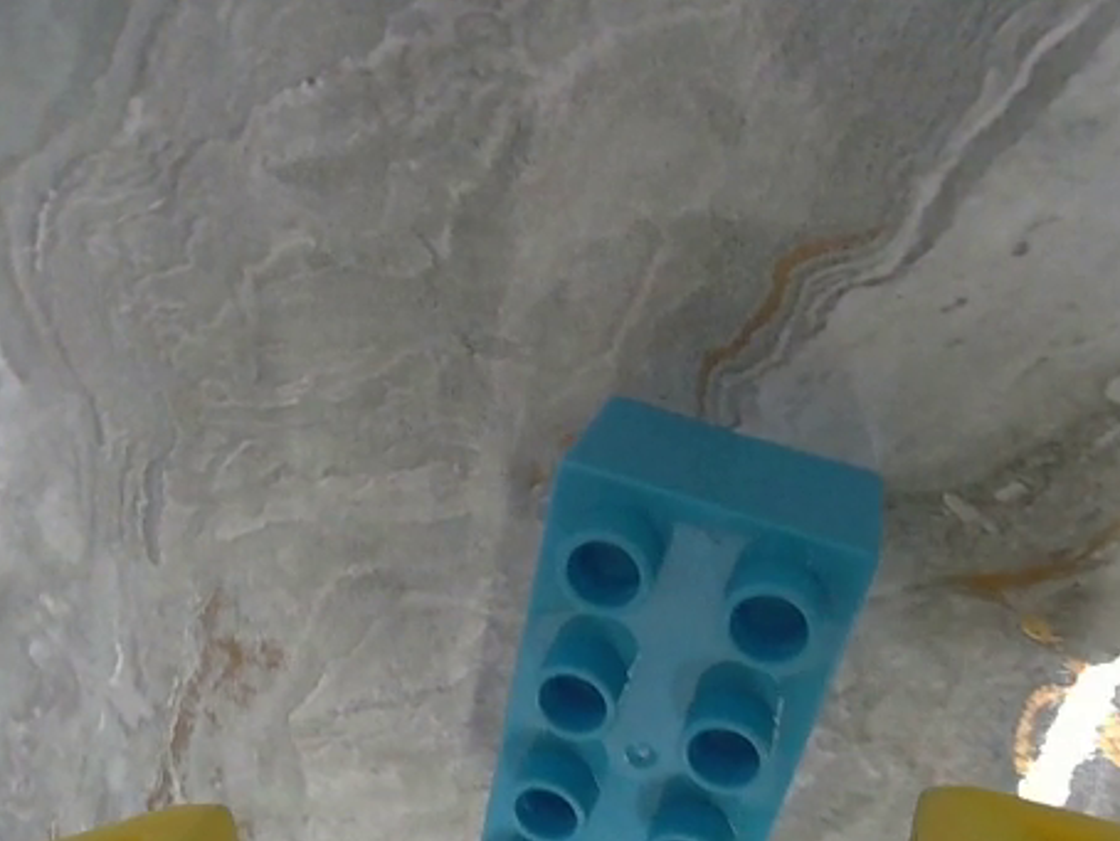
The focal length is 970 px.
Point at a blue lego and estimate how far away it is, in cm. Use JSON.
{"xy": [706, 551], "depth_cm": 9.1}
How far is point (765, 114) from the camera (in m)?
0.09
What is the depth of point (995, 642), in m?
0.11
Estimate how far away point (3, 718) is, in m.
0.17
